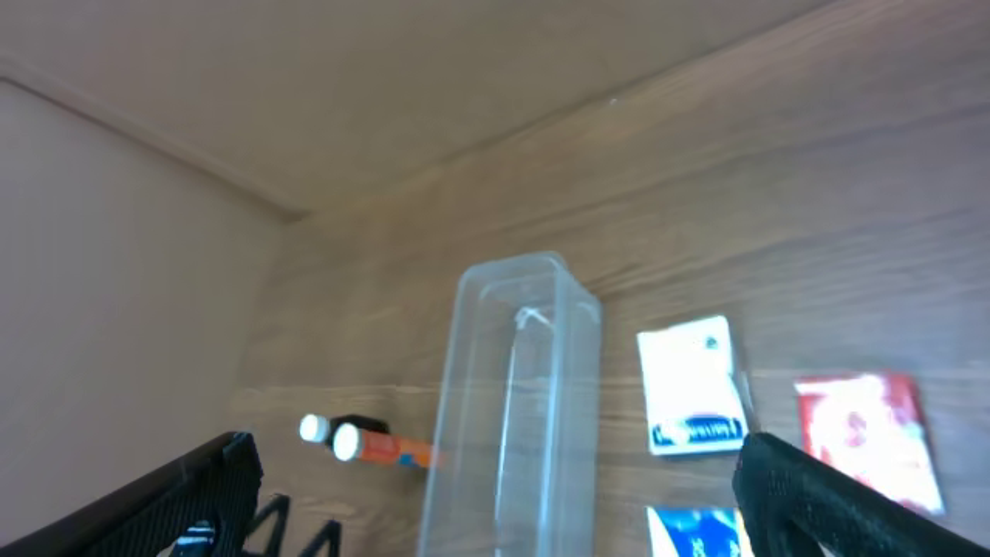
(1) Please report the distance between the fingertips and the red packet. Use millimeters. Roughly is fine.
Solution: 376
